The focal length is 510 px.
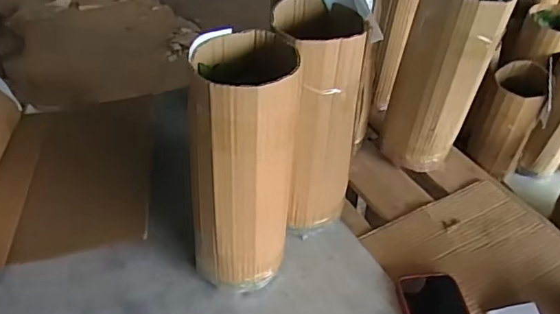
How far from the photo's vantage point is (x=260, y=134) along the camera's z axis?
49.7cm

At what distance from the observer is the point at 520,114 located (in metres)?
1.061

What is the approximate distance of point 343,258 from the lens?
0.706m

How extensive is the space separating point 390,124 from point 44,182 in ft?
1.896

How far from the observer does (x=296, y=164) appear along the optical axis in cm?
63.5

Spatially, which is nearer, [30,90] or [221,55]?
[221,55]

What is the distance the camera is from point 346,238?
0.734 m

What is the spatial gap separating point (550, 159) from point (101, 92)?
2119 millimetres

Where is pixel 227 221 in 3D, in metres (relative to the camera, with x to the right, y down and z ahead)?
(-0.059, 0.073, 0.572)

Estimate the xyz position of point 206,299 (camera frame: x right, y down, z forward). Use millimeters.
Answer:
(-95, 185, 663)

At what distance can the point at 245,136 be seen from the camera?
1.627ft

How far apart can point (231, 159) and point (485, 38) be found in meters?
0.359

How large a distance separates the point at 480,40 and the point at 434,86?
93 millimetres

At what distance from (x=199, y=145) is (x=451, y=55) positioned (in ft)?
1.167

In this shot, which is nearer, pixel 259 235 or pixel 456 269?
pixel 259 235

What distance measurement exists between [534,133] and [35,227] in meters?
1.024

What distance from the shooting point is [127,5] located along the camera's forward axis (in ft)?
8.828

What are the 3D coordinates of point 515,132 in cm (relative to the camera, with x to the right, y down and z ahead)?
(50.9, -5.3, 110.5)

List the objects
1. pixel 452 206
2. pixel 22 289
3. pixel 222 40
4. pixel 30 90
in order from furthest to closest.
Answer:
pixel 30 90
pixel 452 206
pixel 22 289
pixel 222 40

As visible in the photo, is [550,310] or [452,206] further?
[452,206]

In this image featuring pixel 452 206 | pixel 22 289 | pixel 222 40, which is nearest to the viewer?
pixel 222 40

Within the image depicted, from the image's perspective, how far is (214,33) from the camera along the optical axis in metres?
0.527

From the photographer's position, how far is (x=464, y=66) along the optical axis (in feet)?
2.194
